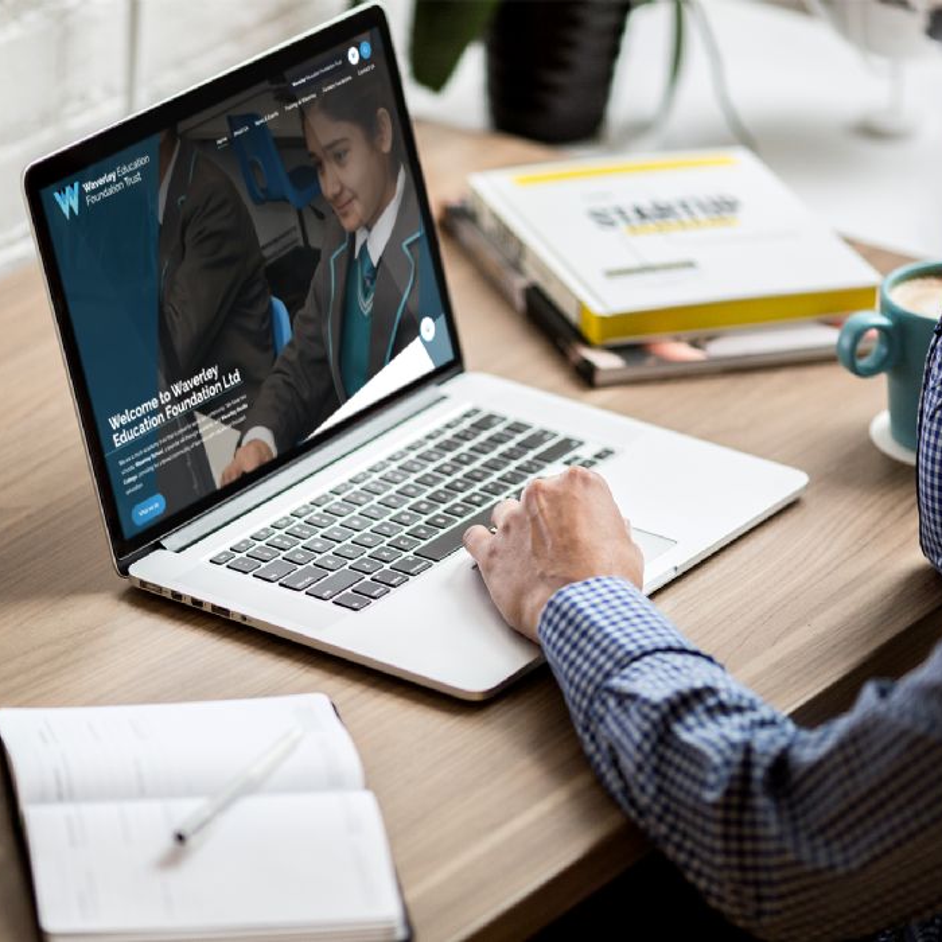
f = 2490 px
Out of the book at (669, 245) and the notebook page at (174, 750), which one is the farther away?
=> the book
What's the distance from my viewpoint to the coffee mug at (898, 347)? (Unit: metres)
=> 1.50 metres
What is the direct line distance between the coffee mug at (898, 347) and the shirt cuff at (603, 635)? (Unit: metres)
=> 0.35 metres
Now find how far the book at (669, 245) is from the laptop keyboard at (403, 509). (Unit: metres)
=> 0.35 metres
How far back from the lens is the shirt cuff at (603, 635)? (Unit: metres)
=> 1.24 metres
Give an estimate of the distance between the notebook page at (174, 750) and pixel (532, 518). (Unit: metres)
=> 0.25 metres
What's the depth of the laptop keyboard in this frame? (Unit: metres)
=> 1.42 metres
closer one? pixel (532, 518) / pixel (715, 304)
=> pixel (532, 518)
